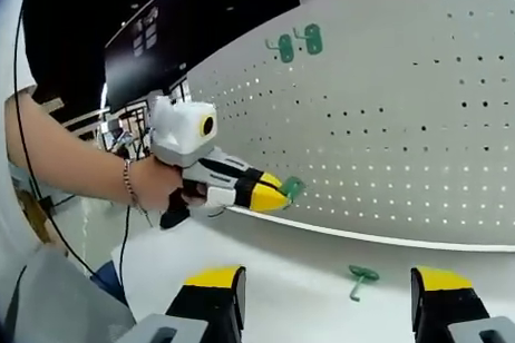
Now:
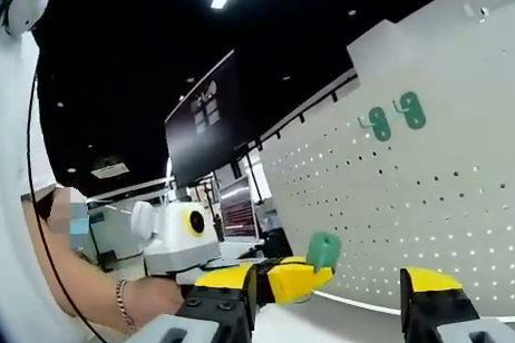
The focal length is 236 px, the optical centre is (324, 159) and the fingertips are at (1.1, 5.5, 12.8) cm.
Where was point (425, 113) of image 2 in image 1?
[323, 42]
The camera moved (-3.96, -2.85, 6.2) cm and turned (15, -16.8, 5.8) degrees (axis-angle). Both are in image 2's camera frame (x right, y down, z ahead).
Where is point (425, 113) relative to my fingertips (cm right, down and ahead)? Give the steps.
In image 1: (323, 42)
Lens distortion: too large to triangulate
Estimated depth ≈ 25.1 cm
Right of the camera ≈ 11.6 cm
Down from the camera ≈ -5.3 cm
Offset = (right, down, depth) - fingertips = (11.6, -5.3, 25.1) - (1.1, 5.5, 12.8) = (10.5, -10.8, 12.3) cm
Between the fingers? no
